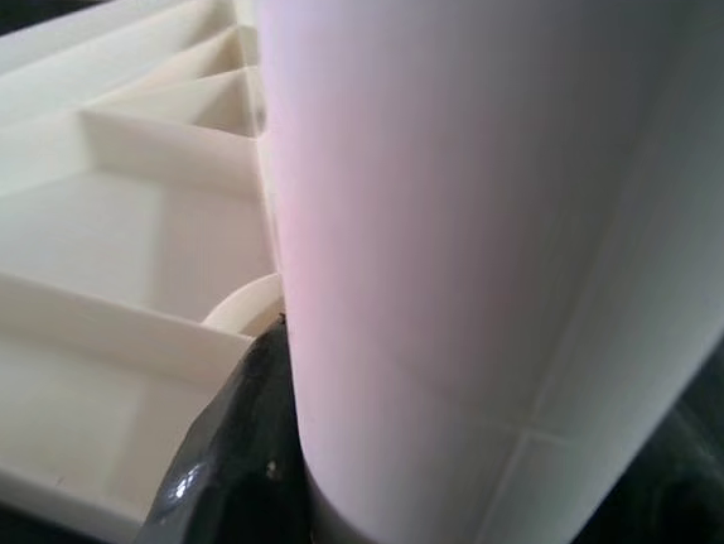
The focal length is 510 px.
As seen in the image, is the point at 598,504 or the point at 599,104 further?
the point at 598,504

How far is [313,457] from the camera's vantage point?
0.061m

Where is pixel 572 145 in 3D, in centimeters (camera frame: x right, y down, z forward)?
(1.8, -1.1, 4.2)

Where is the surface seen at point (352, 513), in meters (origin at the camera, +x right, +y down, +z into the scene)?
(-0.001, 0.028, 0.059)

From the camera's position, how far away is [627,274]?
4.8cm

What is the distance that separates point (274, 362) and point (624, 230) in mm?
45

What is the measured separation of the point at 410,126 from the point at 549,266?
0.73 inches

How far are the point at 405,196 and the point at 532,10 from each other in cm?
1.8

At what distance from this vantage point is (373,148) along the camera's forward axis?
4.8 cm

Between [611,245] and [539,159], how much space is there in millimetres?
11

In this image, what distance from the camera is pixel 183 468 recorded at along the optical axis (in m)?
0.060

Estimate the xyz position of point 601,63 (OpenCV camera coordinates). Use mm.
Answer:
(19, -16, 39)

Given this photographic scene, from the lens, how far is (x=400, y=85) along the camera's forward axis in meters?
0.044

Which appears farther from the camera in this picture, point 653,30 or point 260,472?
point 260,472

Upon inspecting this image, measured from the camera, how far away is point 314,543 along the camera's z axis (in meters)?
0.068

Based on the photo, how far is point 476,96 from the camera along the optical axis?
1.65 inches

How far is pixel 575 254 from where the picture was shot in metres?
0.047

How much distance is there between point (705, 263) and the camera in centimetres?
4.8

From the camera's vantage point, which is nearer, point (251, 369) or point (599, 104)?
point (599, 104)
